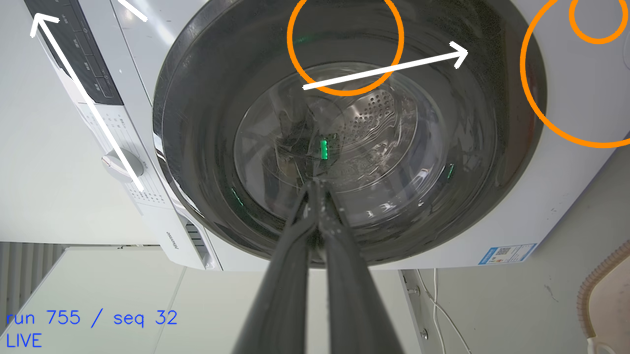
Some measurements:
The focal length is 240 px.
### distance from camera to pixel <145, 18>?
Approx. 26 cm.

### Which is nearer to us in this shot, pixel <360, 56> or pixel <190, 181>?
Pixel <360, 56>.

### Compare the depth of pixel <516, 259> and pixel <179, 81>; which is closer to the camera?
Pixel <179, 81>.

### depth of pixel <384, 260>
Approx. 45 cm.

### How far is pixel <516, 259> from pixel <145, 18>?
Approx. 78 cm.

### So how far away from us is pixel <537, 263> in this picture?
Approx. 53 cm.

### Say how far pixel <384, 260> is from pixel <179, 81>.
Approx. 42 cm.

